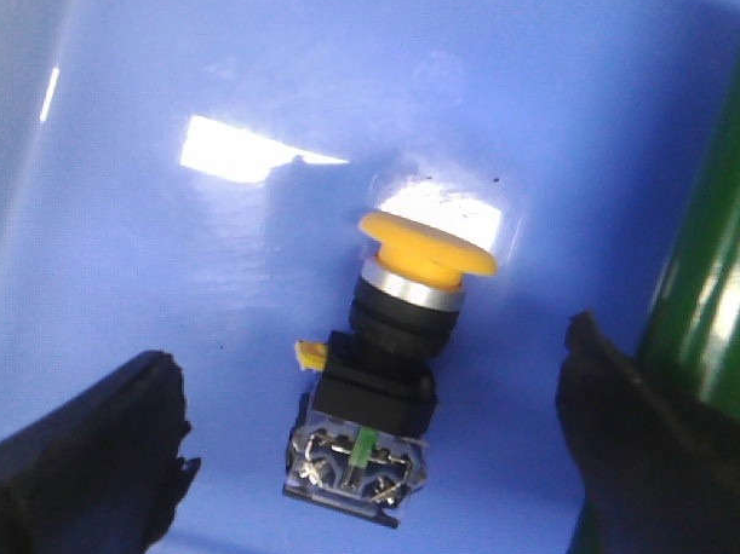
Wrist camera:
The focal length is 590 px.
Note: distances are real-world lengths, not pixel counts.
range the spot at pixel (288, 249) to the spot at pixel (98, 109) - 6.9 cm.
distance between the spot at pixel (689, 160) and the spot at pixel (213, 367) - 15.9 cm.
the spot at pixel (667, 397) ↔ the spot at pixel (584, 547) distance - 6.5 cm.
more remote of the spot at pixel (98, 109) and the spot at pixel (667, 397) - The spot at pixel (98, 109).
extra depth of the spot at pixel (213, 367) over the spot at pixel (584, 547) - 5.3 cm.
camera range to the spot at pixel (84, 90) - 17.3 cm.
